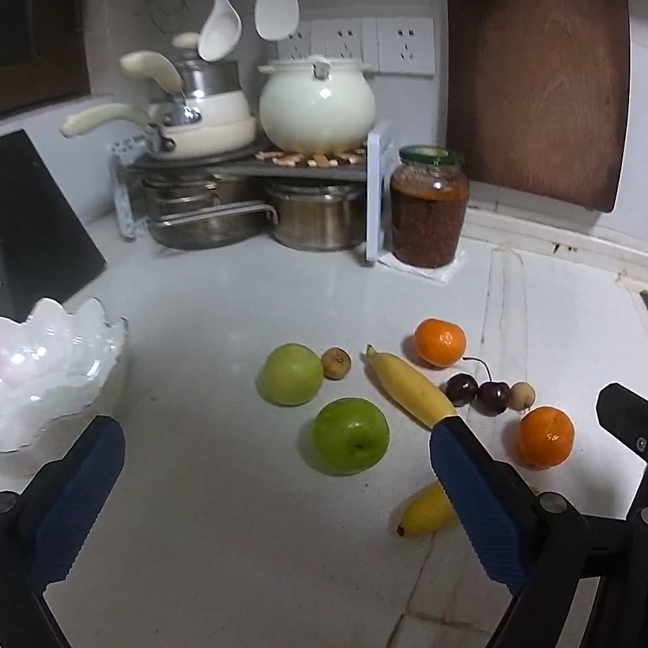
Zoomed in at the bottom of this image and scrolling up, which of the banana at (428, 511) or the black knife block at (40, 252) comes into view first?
The banana.
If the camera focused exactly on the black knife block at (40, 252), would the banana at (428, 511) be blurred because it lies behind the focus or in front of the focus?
In front of the focus.
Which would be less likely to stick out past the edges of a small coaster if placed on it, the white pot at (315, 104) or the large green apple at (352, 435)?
The large green apple.
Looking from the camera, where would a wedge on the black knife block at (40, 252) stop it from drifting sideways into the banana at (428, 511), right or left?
Right.
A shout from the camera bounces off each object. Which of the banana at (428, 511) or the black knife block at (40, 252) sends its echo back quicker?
The banana.
